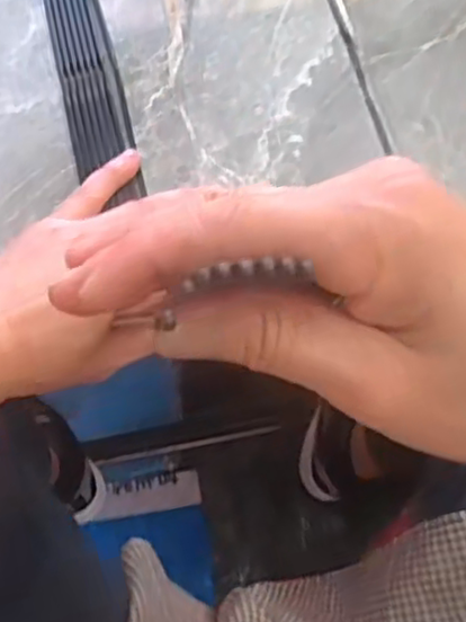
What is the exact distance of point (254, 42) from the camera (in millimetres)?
442

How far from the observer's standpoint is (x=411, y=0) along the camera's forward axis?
458 mm

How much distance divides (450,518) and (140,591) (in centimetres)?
22.2

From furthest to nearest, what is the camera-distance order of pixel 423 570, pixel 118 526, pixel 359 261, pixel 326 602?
pixel 118 526 → pixel 326 602 → pixel 423 570 → pixel 359 261

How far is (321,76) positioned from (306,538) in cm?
79.5

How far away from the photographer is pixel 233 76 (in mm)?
432

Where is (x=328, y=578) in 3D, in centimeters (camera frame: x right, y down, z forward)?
(8.0, 22.8, 64.5)

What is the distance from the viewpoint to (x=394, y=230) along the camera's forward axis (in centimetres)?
16.7

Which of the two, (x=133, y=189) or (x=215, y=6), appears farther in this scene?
(x=215, y=6)

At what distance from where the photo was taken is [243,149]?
0.414 m

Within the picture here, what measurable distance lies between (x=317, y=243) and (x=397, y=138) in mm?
281

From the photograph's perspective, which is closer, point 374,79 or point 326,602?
point 374,79

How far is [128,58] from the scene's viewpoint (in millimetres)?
428

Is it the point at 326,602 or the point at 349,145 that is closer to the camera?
the point at 349,145

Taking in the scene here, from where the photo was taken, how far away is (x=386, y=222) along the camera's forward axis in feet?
0.549

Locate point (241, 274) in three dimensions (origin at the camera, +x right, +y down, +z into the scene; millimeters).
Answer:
(2, -9, 173)

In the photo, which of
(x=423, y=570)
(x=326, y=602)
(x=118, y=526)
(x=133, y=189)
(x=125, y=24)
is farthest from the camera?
(x=118, y=526)

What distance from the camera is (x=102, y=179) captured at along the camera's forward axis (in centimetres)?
38.1

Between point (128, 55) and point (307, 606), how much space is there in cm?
45.2

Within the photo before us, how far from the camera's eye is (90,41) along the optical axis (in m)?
0.429

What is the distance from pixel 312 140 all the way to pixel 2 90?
0.179 metres

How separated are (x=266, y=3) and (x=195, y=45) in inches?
2.19

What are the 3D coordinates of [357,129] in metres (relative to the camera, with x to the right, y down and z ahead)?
(0.070, -0.104, 0.428)
